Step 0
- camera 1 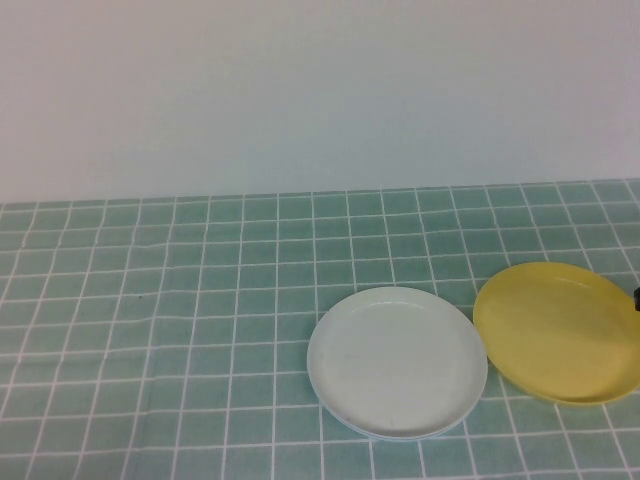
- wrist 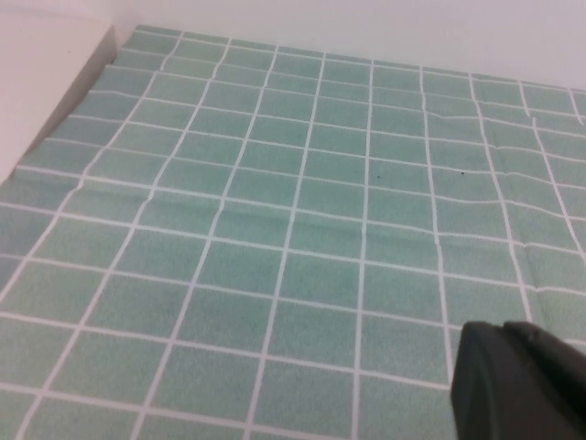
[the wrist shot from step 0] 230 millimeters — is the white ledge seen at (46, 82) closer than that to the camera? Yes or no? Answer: no
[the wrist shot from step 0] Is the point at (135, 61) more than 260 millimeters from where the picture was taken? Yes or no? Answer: yes
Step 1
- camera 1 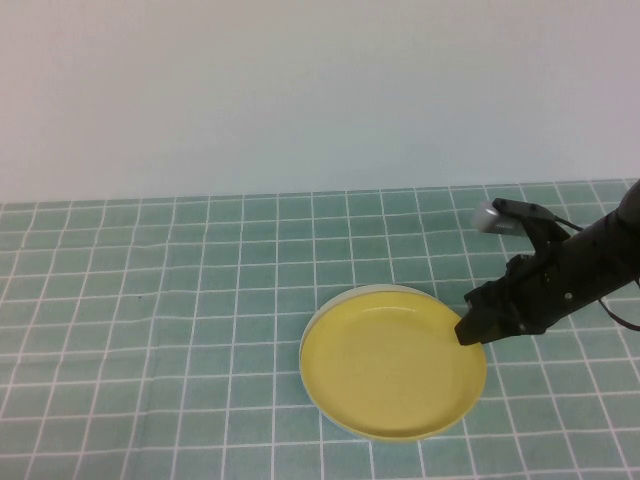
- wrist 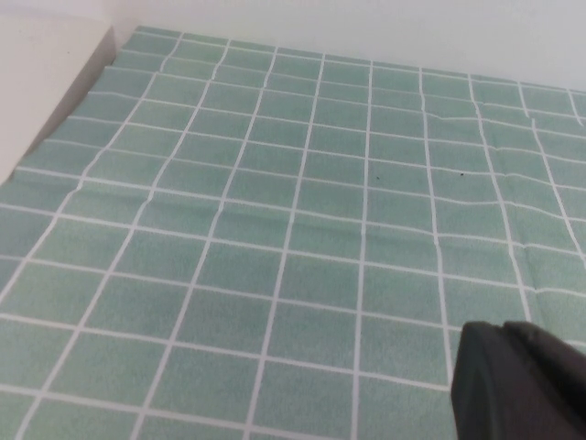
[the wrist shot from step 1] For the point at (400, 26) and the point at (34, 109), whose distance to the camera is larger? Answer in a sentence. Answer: The point at (400, 26) is the farther one.
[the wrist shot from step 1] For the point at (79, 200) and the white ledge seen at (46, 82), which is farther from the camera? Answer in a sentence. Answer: The white ledge seen at (46, 82) is further away.
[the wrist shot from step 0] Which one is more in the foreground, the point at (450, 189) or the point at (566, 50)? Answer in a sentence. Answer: The point at (450, 189) is nearer.
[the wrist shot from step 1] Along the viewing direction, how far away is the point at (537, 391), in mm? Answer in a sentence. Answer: It's 85 millimeters away.
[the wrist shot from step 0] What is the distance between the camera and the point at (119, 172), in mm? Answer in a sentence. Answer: The camera is 439 millimeters from the point at (119, 172).
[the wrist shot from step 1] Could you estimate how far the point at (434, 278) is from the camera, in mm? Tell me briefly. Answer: 373 millimeters.
